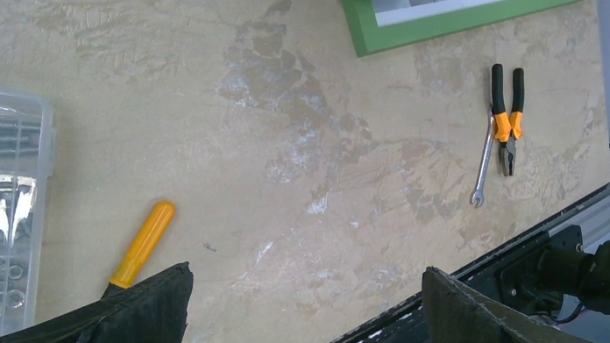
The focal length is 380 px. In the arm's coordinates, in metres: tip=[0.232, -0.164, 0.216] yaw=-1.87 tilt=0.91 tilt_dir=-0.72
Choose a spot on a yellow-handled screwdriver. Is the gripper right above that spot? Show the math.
Yellow-handled screwdriver: pixel (155, 226)
Going straight down, the gripper lands at: (208, 230)
Error right in the image ≈ -0.044 m
Error up in the image ≈ 0.005 m
Image right, in the arm's axes = (cos(yaw), sin(yaw)) = (cos(-1.87), sin(-1.87)) = (-0.295, -0.956)
Image up, in the arm's axes = (-sin(yaw), cos(yaw)) = (0.956, -0.295)
Move = error right · image right + error up · image up = -0.044 · (-0.295, -0.956) + 0.005 · (0.956, -0.295) = (0.018, 0.041) m
New position = tip + move = (0.232, -0.164) + (0.018, 0.041) = (0.250, -0.123) m
Distance to move = √(0.018² + 0.041²) = 0.045 m
Lined up (within 0.02 m)? 0.045 ≥ 0.02, so no
